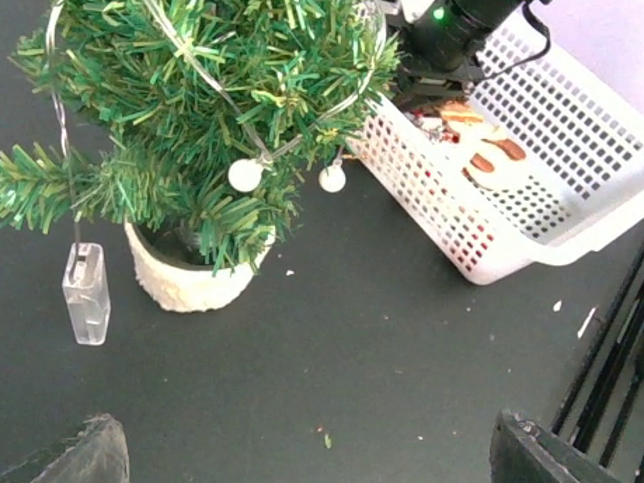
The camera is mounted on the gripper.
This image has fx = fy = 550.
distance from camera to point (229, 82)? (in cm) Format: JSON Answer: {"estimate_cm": 22.5}
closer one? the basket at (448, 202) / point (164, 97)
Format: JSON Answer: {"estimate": "point (164, 97)"}
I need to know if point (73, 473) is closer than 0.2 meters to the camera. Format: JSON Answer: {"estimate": true}
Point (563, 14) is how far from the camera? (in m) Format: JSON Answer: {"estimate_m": 0.761}
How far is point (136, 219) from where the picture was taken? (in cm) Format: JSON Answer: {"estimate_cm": 25.6}
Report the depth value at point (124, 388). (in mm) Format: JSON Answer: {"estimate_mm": 364}
